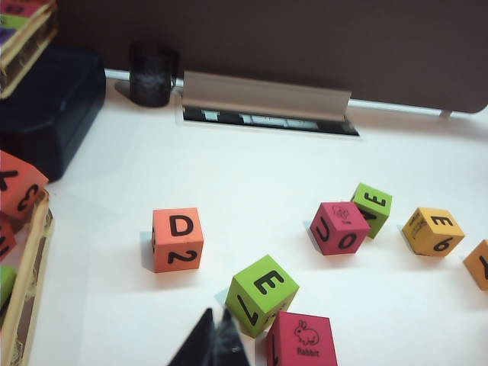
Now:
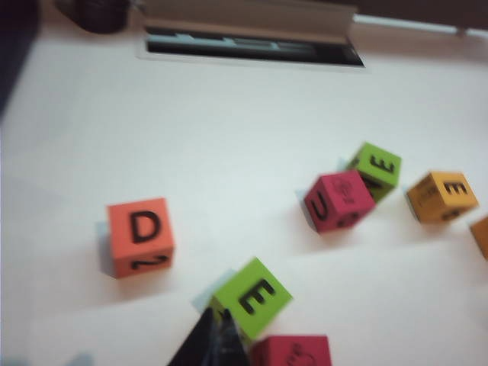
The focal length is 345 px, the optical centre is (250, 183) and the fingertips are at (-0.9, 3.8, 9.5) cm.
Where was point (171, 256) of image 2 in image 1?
[200, 256]
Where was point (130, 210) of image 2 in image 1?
[171, 213]
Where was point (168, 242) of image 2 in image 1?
[199, 237]
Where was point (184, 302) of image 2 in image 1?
[209, 295]
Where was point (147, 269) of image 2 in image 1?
[180, 266]
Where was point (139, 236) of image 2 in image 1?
[176, 231]
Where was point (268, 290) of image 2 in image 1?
[279, 279]
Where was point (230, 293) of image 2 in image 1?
[247, 278]
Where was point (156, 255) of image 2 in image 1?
[189, 250]
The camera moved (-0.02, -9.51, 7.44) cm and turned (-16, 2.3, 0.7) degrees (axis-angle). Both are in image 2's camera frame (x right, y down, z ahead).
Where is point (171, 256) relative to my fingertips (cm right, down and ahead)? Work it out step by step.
In image 1: (200, 256)
Lens distortion: small
With the camera's turn undone = (200, 256) rotated by (16, -2.3, -0.7) degrees = (187, 159)
Disparity in y = 159 - 256 = -97 px
Pixels from centre = 159 - 183 = -24 px
Depth = (focal length · move down - pixels from centre · move ahead) / disparity = (345 · (-9.51) - (-24) · 7.44) / (-97) = (-3280.95 - (-178.56)) / (-97) = -3102.39 / (-97) = 32.0 cm
Right of the camera = (x - centre x) · depth / focal length = (171 - 250) · 32.0 / 345 = -7.3 cm
Down from the camera = (y - centre y) · depth / focal length = (256 - 183) · 32.0 / 345 = 6.8 cm
From the fingertips = (right, down, depth) - fingertips = (-7.3, 6.8, 32.0) - (-0.9, 3.8, 9.5) = (-6.4, 3.0, 22.5) cm
If I closed now, would that point be between the fingertips? no
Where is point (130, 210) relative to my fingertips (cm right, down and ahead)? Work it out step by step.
In image 1: (171, 213)
Lens distortion: small
With the camera's turn undone = (171, 213) rotated by (16, -2.3, -0.7) degrees = (155, 117)
Disparity in y = 117 - 210 = -93 px
Pixels from centre = 117 - 183 = -66 px
Depth = (focal length · move down - pixels from centre · move ahead) / disparity = (345 · (-9.51) - (-66) · 7.44) / (-93) = (-3280.95 - (-491.04)) / (-93) = -2789.91 / (-93) = 30.0 cm
Right of the camera = (x - centre x) · depth / focal length = (130 - 250) · 30.0 / 345 = -10.4 cm
Down from the camera = (y - centre y) · depth / focal length = (210 - 183) · 30.0 / 345 = 2.3 cm
From the fingertips = (right, down, depth) - fingertips = (-10.4, 2.3, 30.0) - (-0.9, 3.8, 9.5) = (-9.5, -1.5, 20.5) cm
If I closed now, would that point be between the fingertips? no
